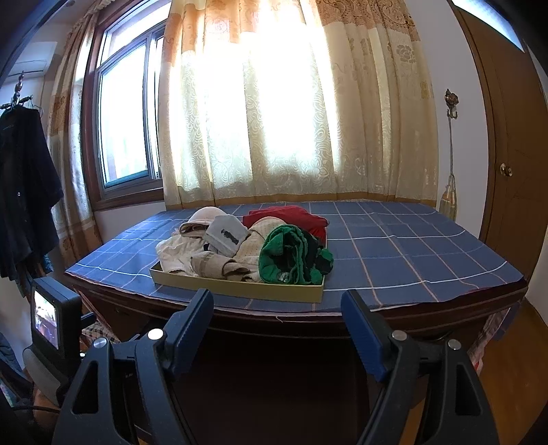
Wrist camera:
estimated width of the green garment at (291, 257) (centimetres) = 10.3
the checkered fabric at (396, 252) depth (centimetres) = 37.6
the green garment at (291, 257) depth from viewpoint (centimetres) = 29.1
camera range to the shallow cardboard tray at (263, 291) (centimetres) = 28.4
